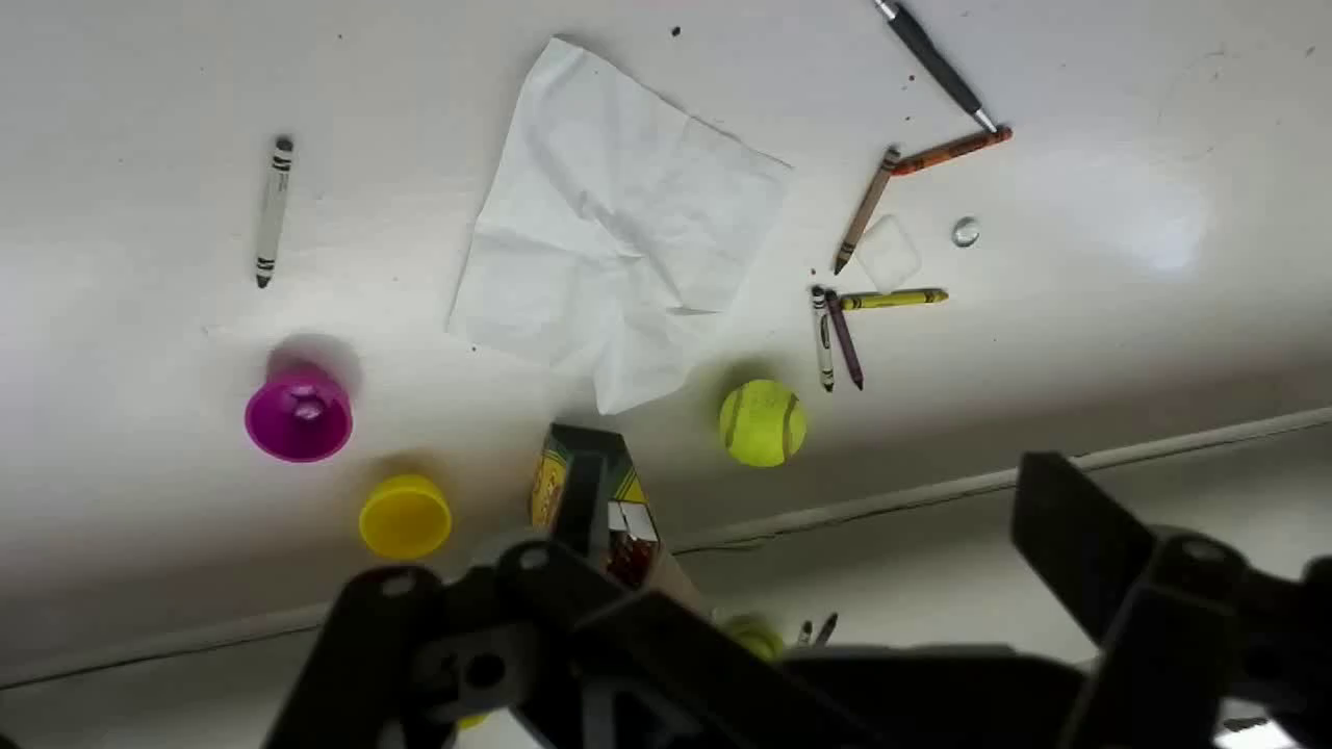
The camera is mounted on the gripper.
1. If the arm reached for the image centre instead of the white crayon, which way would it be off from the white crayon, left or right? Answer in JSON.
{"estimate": "right"}
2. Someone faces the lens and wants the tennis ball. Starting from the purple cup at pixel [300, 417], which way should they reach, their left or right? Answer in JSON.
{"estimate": "left"}
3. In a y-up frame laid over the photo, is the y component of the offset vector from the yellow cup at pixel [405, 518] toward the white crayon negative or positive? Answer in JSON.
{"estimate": "positive"}
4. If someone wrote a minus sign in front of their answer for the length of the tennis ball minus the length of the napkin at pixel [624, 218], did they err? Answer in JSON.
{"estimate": "no"}
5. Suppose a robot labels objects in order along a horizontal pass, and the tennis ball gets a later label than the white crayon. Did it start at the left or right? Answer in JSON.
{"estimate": "left"}
